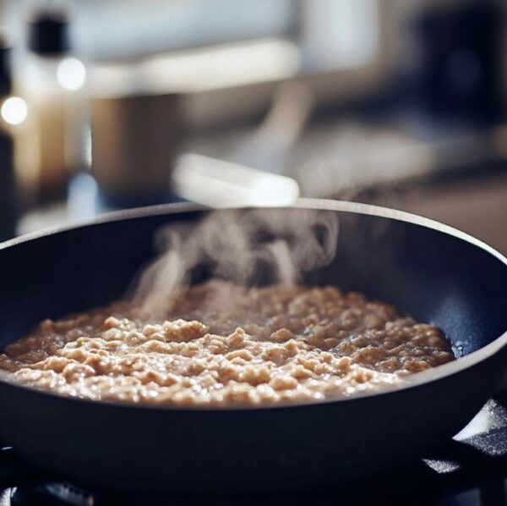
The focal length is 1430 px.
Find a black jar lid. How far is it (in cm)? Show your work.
Location: (48, 33)
Endpoints: (43, 54), (54, 12)
Apparent size = √((54 - 43)² + (54 - 12)²) = 43 px
True size ≈ 4.3 cm
Depth = focal length × true size / apparent size = 1430 × 4.3 / 43 = 143.0 cm
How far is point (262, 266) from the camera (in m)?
1.15
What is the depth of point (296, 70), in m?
1.83
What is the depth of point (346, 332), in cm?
104.4
